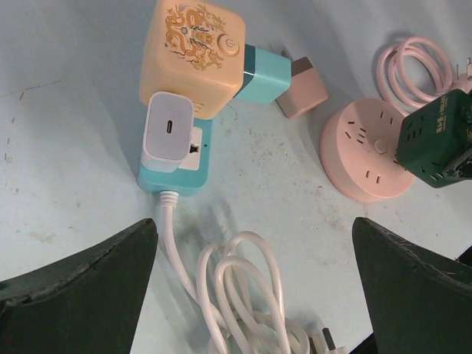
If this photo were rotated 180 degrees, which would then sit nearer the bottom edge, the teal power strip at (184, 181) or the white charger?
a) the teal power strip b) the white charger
b)
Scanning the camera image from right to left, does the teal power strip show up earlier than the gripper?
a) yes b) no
b)
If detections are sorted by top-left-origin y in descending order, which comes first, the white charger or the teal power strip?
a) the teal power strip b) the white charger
a)
